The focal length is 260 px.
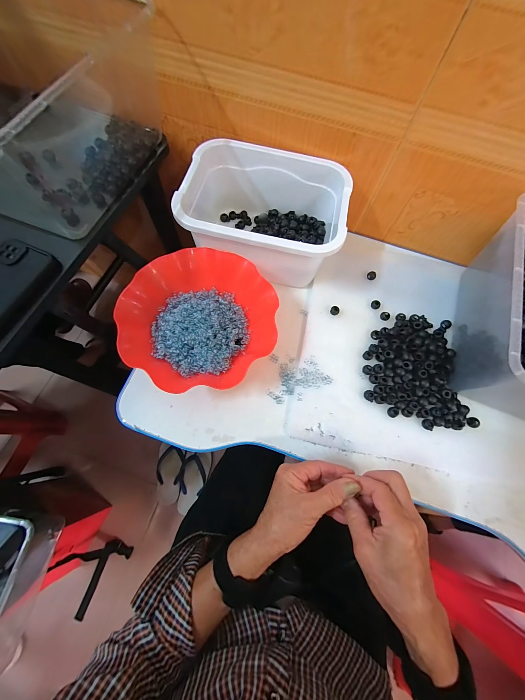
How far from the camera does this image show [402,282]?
1.561ft

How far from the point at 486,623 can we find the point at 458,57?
3.521ft

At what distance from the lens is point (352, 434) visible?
1.253ft

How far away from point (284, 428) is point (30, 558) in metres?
0.641

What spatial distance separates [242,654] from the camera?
285 mm

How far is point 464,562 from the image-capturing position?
0.982 meters

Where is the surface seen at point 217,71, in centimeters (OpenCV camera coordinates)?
(-6.3, -39.5, 36.5)

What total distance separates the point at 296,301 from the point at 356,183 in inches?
8.72

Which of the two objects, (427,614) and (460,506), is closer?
(427,614)

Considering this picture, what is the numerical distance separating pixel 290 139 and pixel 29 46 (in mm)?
432

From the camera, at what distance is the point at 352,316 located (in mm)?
442

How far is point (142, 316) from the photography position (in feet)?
1.350

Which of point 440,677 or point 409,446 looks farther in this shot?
point 409,446

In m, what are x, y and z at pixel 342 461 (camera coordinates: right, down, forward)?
(0.117, 0.164, 0.377)

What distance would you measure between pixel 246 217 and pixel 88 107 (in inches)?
11.97

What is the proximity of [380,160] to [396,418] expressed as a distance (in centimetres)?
39.7

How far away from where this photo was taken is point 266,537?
11.12 inches

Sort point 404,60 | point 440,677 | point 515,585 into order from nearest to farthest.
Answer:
point 440,677
point 404,60
point 515,585

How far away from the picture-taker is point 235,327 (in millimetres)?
414

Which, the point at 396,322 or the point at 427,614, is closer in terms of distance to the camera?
the point at 427,614

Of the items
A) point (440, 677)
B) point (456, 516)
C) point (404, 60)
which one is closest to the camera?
point (440, 677)

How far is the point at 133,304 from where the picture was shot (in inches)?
15.55

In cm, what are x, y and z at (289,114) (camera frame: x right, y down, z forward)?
(4.1, -35.2, 38.5)
